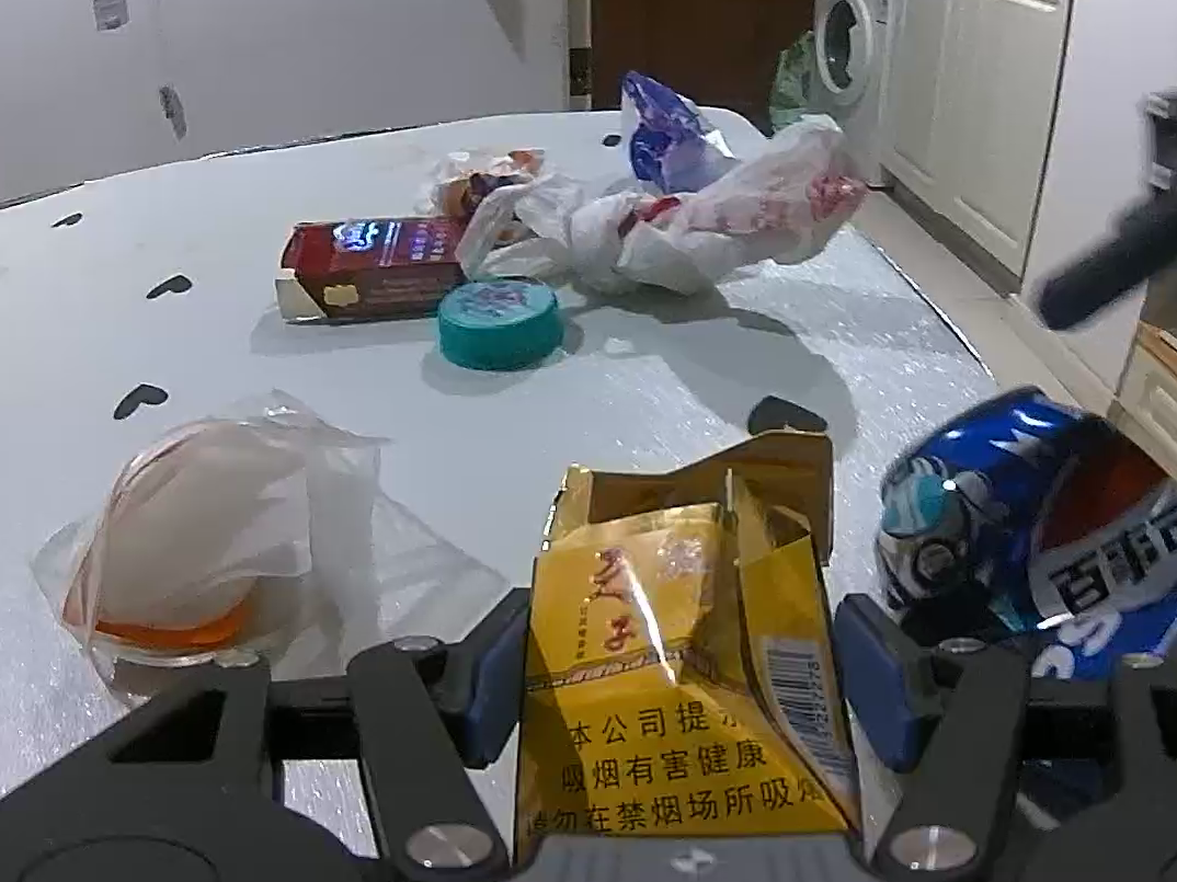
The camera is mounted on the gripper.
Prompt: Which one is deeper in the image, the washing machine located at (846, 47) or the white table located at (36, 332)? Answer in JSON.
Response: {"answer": "washing machine"}

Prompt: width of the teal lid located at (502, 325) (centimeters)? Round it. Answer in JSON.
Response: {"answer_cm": 5}

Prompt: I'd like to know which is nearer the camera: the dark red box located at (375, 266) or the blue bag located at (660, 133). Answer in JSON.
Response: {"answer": "dark red box"}

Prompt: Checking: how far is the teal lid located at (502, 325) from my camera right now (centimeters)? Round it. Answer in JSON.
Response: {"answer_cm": 30}

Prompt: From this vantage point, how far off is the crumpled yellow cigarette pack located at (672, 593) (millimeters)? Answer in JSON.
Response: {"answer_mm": 127}

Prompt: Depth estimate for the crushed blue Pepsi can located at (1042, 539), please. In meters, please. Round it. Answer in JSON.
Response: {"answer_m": 0.18}

